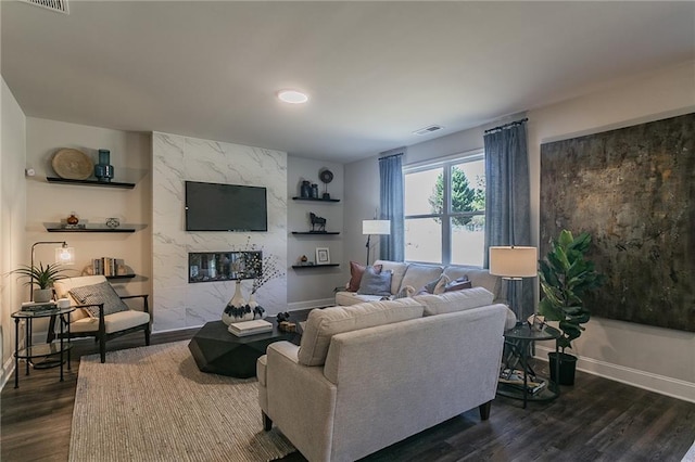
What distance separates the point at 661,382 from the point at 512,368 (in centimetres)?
117

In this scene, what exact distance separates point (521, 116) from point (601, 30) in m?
1.68

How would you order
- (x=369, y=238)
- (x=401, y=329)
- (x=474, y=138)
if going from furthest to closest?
1. (x=369, y=238)
2. (x=474, y=138)
3. (x=401, y=329)

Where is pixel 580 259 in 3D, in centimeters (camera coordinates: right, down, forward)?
(205, 25, 306)

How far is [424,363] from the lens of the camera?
205 cm

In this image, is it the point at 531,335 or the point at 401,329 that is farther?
the point at 531,335

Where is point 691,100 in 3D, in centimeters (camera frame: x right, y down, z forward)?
(282, -107, 285)

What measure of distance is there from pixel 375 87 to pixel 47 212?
14.2ft

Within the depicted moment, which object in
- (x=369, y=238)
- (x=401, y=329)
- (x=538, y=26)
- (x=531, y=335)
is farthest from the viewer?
(x=369, y=238)

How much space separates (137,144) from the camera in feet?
16.2

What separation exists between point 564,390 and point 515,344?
57cm

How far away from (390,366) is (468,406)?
875mm

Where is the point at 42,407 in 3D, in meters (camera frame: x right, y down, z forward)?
(-2.37, 1.37, 2.70)

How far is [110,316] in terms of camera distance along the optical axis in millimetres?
3789

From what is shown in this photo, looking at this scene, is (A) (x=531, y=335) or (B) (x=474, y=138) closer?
(A) (x=531, y=335)

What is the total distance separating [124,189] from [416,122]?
13.5 ft

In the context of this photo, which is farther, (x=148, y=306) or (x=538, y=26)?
(x=148, y=306)

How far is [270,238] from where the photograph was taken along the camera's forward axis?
587cm

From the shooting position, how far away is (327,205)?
22.5ft

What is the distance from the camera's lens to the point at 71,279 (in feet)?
13.0

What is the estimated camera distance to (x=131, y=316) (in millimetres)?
3887

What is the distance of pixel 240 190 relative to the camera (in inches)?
218

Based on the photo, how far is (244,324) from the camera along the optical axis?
3.43 metres
